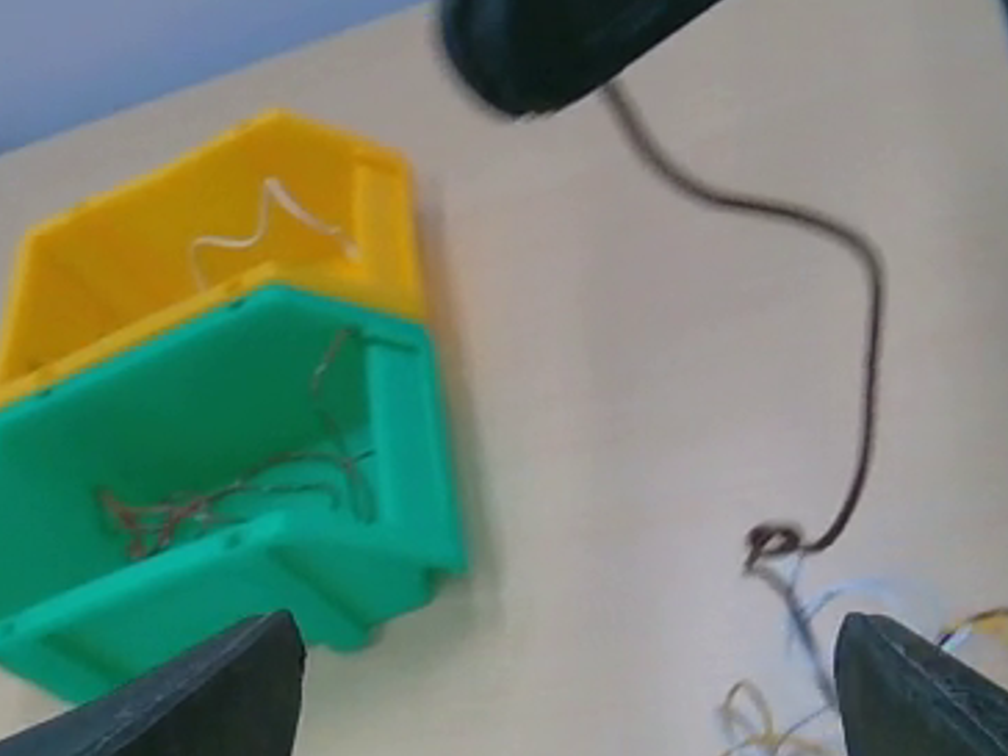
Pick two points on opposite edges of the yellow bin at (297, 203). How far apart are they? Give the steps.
Physical size ≈ 18.0 cm
Edge pixels: (12, 286), (410, 202)
Size in pixels = √((410 - 12)² + (286 - 202)²) = 407 px
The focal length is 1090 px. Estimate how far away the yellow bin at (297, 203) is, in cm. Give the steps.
Distance = focal length × physical size / size in pixels = 1090 × 18.0 / 407 = 48.2 cm
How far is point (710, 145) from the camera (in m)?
0.488
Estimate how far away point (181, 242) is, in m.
0.510
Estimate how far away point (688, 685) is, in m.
0.351
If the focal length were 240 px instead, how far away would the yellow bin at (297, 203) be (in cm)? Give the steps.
Distance = focal length × physical size / size in pixels = 240 × 18.0 / 407 = 10.6 cm
